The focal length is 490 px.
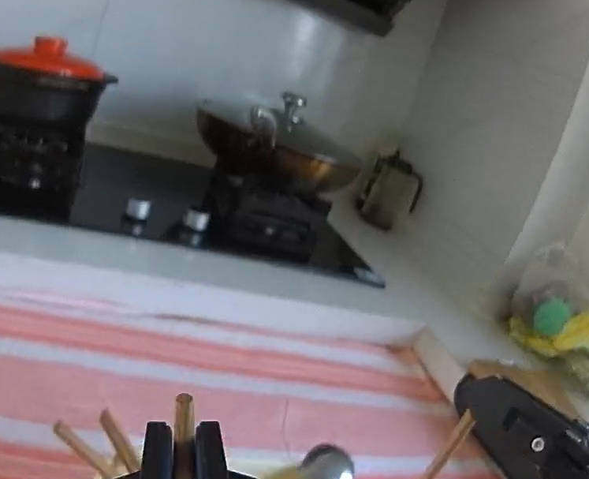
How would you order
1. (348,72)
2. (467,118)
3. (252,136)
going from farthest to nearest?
(348,72) → (467,118) → (252,136)

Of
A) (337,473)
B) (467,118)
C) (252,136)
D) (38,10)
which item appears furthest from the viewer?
(467,118)

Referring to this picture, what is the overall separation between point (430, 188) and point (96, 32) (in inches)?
32.46

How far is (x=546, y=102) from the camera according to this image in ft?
2.860

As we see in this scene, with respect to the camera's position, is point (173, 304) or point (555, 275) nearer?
point (173, 304)

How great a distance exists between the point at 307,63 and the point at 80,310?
83.6 centimetres

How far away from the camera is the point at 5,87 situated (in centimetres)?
61.2

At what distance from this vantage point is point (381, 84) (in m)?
1.208

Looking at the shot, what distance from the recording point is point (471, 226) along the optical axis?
1.011 metres

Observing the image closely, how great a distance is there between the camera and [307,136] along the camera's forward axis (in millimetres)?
846

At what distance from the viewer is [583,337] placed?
767 millimetres

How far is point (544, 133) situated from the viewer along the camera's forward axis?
2.865ft

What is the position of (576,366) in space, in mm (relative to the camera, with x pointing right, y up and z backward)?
(585, -221, -843)

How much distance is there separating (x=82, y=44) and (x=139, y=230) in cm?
53.8

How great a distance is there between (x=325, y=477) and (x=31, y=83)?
25.29 inches

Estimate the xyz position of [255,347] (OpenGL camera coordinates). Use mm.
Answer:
(-47, -136, -603)

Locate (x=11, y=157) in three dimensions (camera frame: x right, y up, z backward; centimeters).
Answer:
(-42.4, 14.1, -65.3)

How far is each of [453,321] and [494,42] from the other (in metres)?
0.657

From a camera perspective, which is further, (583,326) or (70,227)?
(583,326)

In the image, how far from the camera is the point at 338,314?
0.686 meters

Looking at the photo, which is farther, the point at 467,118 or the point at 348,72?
the point at 348,72

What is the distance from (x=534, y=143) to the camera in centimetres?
89.4

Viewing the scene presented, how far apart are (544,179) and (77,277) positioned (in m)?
0.836
